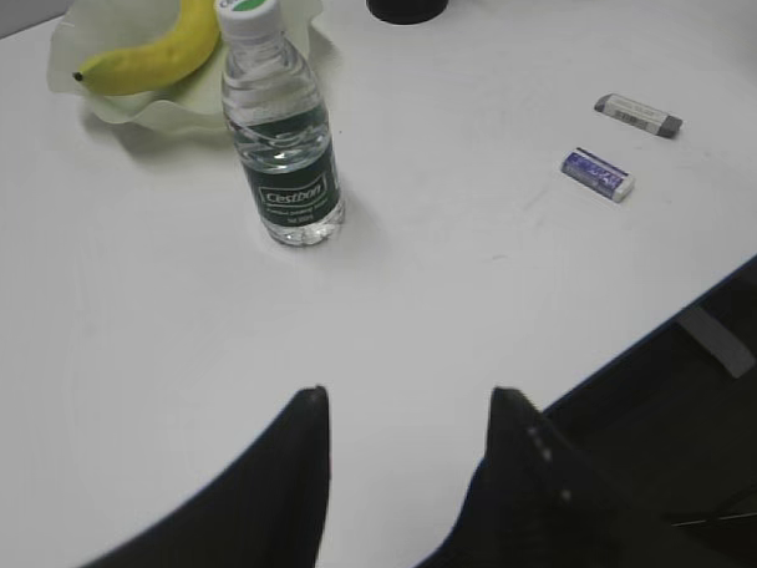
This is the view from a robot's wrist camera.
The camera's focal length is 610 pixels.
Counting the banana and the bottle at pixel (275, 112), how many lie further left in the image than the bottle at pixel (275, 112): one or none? one
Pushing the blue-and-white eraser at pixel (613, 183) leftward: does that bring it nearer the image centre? yes
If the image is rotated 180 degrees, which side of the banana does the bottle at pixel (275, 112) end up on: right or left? left
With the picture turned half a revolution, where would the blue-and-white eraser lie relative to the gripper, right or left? left
